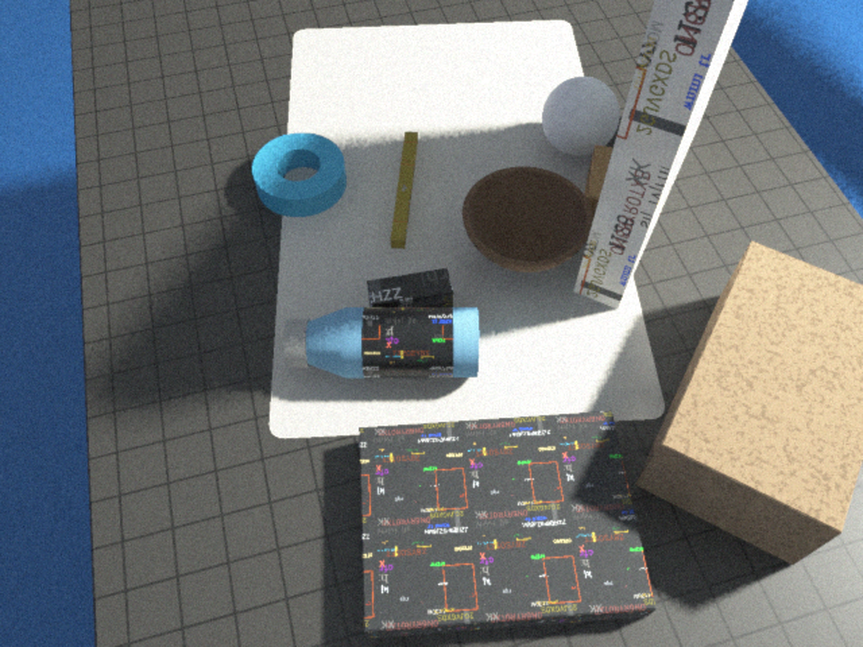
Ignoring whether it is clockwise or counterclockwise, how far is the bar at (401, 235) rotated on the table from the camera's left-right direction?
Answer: 86 degrees
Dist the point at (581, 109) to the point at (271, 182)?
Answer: 22.6 centimeters
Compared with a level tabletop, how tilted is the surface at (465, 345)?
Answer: 37 degrees
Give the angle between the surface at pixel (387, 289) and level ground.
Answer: 0 degrees
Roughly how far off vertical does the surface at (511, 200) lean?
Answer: 37 degrees
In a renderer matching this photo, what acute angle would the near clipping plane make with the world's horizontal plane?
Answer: 32 degrees
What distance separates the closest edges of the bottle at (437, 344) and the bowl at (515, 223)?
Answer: 3.5 centimeters
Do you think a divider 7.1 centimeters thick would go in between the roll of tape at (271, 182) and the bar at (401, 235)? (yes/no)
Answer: No
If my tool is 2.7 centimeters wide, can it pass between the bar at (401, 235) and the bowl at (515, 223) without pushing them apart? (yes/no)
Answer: Yes
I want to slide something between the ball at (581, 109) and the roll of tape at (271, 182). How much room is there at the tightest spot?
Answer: 15.0 centimeters
